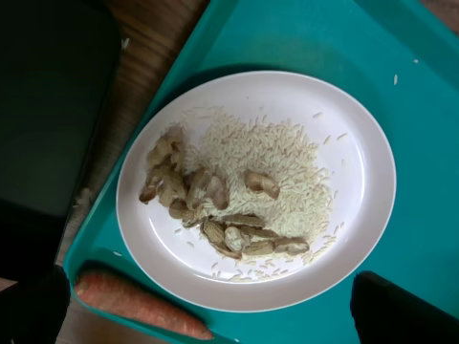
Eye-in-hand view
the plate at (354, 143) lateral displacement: Right 9.6 centimetres.
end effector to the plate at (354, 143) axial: 12.4 centimetres.
